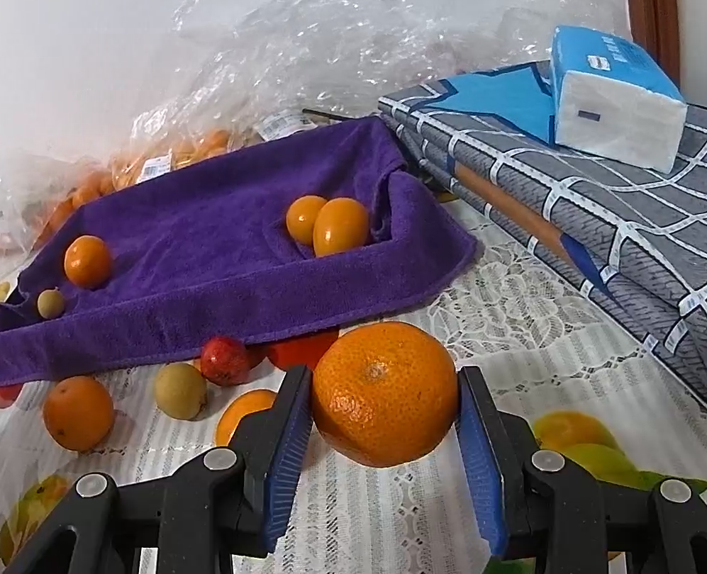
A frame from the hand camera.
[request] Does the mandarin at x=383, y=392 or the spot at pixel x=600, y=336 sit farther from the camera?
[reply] The spot at pixel x=600, y=336.
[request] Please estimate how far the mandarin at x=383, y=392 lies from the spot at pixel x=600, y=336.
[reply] 12.2 cm.
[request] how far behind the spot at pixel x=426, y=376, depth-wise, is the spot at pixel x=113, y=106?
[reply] 38.9 cm.
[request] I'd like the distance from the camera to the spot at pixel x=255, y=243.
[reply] 29.3 cm.
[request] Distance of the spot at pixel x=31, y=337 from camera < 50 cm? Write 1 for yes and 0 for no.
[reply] 1
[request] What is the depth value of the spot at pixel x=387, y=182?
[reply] 25.8 cm.
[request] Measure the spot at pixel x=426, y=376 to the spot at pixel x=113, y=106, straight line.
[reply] 58.4 cm.
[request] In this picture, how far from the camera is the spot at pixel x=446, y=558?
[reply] 11.9 cm.
